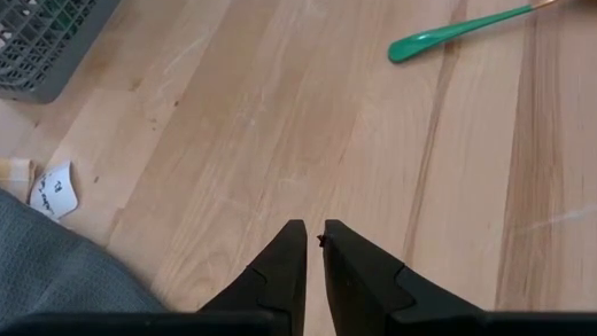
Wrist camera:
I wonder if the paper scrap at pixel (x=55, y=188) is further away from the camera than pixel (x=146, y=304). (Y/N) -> Y.
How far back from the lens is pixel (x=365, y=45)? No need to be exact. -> About 29 cm.
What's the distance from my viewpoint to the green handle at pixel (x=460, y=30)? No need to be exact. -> About 27 cm.
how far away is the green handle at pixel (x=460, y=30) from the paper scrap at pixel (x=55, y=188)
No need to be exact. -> About 32 cm.
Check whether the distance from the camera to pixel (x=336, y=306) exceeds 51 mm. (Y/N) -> Y.
